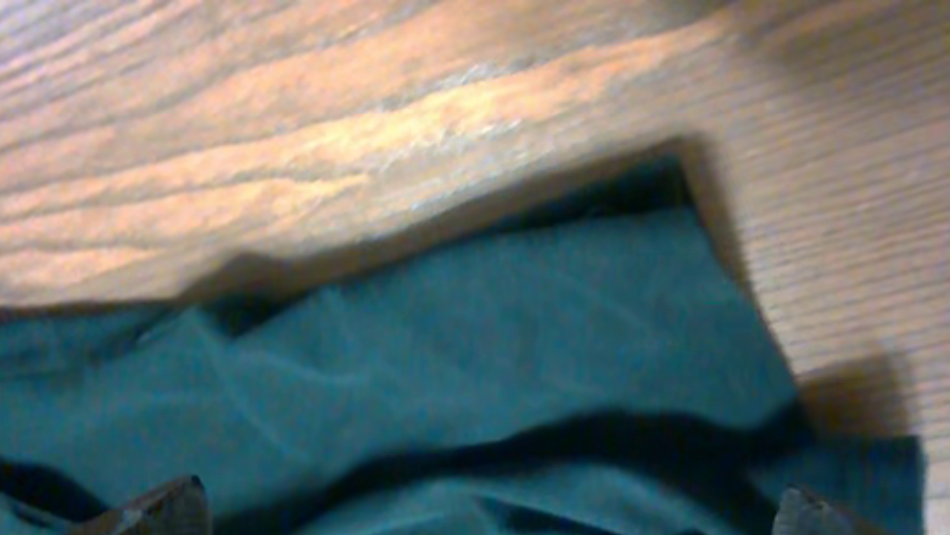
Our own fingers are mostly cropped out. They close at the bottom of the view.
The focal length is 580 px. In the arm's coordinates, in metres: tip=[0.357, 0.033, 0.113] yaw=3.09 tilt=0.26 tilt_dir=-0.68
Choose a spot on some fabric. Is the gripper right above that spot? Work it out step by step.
Fabric: at (493, 440)
Going straight down, the gripper lands at: (559, 332)
Offset right in the picture: about -0.025 m
Offset up in the picture: about -0.050 m
Picture right, in the arm's axes = (cos(yaw), sin(yaw)) = (cos(3.09), sin(3.09)) = (-0.999, 0.052)
Picture up, in the arm's axes = (-sin(yaw), cos(yaw)) = (-0.052, -0.999)
Move = offset right * picture right + offset up * picture up = -0.025 * (-0.999, 0.052) + (-0.050) * (-0.052, -0.999) = (0.028, 0.049) m
New position = tip + move = (0.357, 0.033) + (0.028, 0.049) = (0.385, 0.082) m
Length of the move = sqrt(0.028^2 + 0.049^2) = 0.056 m
Lined up (within 0.02 m)? 0.056 >= 0.02, so no
